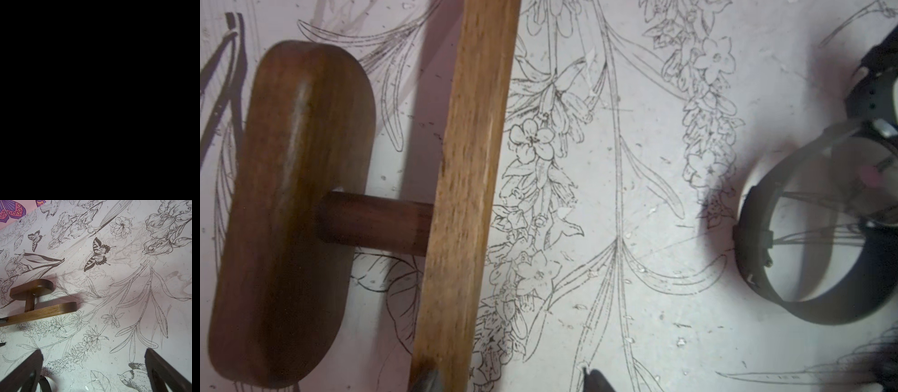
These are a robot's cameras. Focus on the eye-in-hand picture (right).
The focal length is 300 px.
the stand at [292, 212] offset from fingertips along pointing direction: 3 centimeters
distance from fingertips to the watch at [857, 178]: 16 centimeters
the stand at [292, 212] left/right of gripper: left
